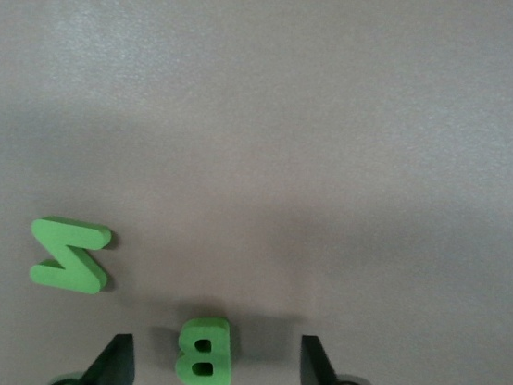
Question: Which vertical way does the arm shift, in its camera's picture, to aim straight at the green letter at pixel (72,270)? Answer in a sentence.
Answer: In my own camera frame, to point at the green letter at pixel (72,270) I have to go up.

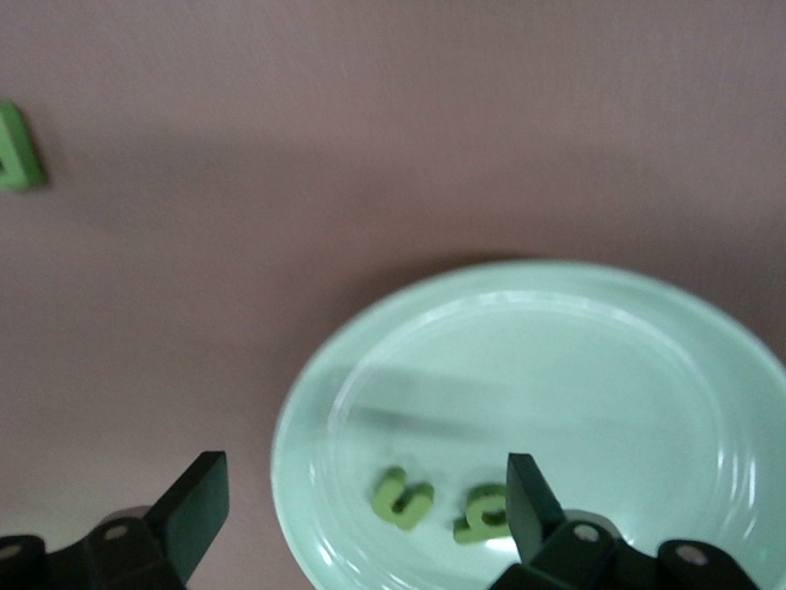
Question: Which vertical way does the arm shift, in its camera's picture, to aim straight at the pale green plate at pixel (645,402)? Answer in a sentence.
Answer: In my own camera frame, to point at the pale green plate I have to go up.

